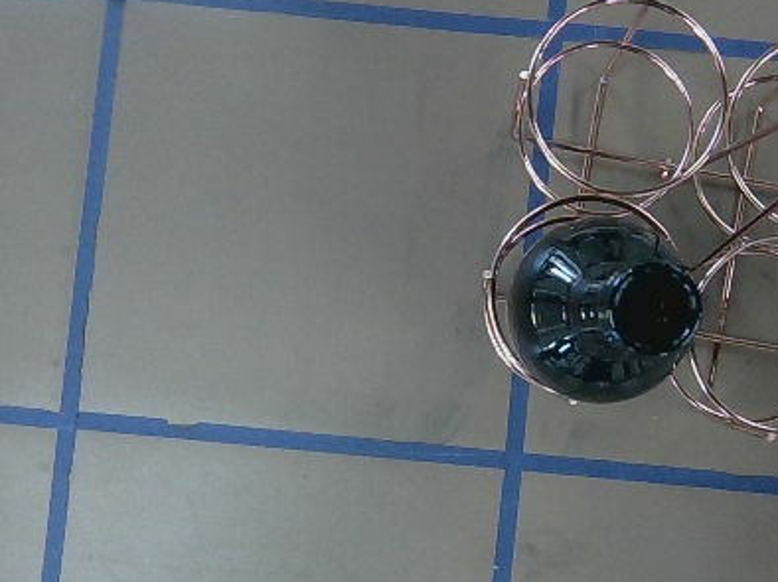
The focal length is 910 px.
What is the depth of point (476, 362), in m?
0.500
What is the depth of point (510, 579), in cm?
49.8
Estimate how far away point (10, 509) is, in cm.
49.8
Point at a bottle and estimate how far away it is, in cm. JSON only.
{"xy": [603, 296], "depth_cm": 25.7}
